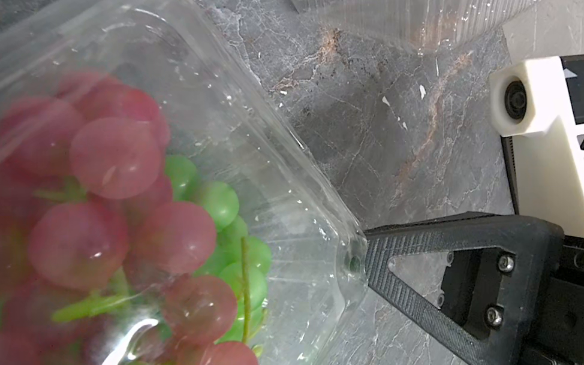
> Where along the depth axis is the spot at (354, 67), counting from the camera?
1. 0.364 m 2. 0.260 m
2. 0.260 m
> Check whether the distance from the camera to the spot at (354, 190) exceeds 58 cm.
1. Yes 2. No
2. No
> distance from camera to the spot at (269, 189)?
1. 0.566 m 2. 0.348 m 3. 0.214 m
3. 0.214 m
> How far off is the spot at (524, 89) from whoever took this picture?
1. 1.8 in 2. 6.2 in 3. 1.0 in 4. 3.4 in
2. 6.2 in
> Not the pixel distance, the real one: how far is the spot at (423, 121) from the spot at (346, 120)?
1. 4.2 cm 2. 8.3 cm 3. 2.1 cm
2. 8.3 cm
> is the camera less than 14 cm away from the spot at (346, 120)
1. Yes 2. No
2. No
